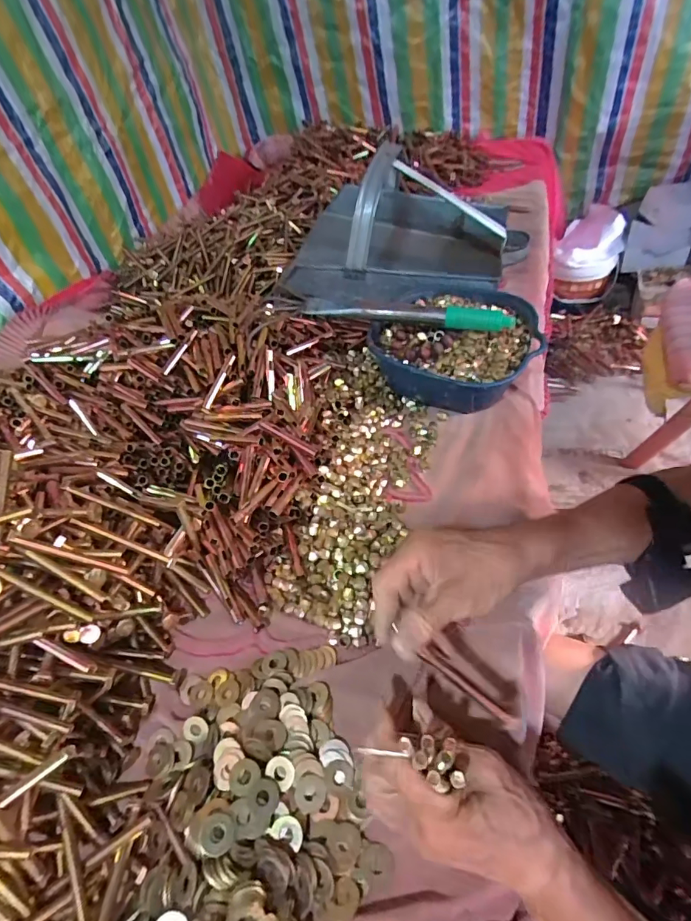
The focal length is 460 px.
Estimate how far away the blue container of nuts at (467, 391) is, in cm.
66.9
